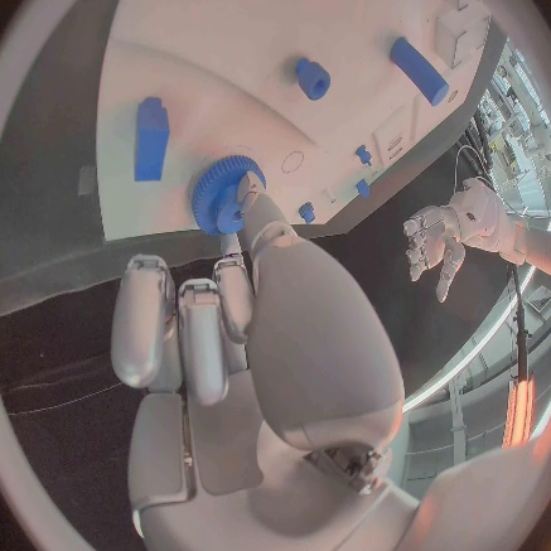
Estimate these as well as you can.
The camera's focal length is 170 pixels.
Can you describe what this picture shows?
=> A robotic hand grips a blue gear over a pale surface with other blue parts on it, while a second robotic hand is visible off to the right.
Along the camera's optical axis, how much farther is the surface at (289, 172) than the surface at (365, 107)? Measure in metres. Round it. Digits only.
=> 0.05
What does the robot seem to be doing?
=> Picking up or placing a blue gear
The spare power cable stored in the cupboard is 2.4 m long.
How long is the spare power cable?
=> The spare power cable is 2.4 m long.
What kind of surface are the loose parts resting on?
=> A pale, light-coloured panel or tabletop
